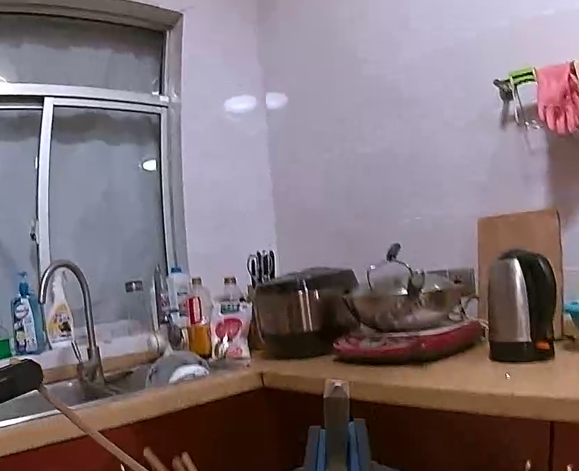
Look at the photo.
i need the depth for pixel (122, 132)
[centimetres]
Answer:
174.6 cm
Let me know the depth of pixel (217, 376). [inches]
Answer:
39.7 in
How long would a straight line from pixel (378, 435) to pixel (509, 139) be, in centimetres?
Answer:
91.5 cm
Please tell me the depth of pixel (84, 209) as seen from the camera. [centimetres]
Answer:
156.5 cm
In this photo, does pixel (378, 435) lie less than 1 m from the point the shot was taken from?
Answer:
yes
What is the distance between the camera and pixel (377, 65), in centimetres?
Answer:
150.4 cm
